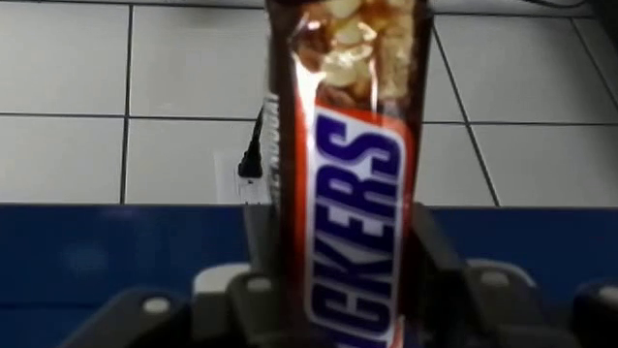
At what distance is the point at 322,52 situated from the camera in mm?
133

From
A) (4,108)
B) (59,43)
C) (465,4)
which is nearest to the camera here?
(4,108)

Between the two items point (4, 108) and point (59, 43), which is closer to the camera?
point (4, 108)

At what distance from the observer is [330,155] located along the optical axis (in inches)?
5.47

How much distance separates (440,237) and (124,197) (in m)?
0.61

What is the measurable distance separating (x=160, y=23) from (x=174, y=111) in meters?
0.16

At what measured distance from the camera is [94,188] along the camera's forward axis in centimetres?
71.5

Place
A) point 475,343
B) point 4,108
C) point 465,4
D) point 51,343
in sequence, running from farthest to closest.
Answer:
1. point 465,4
2. point 4,108
3. point 51,343
4. point 475,343

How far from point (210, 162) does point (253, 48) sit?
0.20m

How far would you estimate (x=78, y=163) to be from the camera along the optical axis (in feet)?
2.40

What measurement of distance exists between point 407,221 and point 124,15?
820 millimetres

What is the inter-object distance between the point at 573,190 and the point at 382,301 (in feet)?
2.39

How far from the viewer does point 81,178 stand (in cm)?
71.9

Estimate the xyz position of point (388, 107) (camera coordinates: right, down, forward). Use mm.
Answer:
(15, -13, 137)

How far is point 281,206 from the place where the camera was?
0.479ft

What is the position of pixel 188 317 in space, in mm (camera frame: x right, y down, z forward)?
(-21, 25, 121)

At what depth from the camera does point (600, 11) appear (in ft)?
2.81

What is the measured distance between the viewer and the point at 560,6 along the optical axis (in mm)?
1016

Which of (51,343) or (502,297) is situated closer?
(502,297)

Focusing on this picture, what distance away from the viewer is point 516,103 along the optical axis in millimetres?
906

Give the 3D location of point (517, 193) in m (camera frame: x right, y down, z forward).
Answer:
(0.223, 0.021, 0.809)

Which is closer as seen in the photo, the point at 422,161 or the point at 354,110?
the point at 354,110

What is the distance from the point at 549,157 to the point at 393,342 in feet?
2.45
